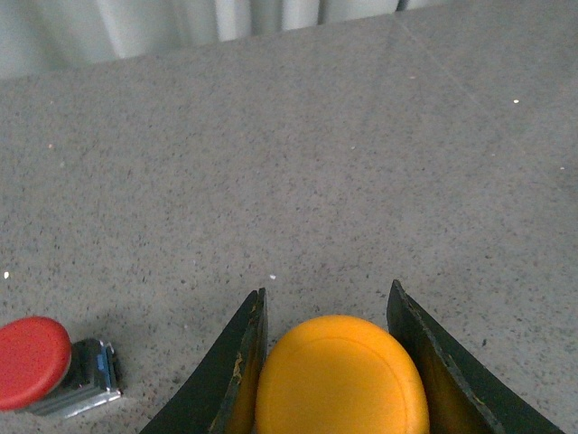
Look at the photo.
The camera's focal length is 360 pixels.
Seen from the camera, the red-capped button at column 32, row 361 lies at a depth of 5.9 in.
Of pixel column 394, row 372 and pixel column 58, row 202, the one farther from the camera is pixel column 58, row 202.
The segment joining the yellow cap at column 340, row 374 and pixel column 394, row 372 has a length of 0.4 in.
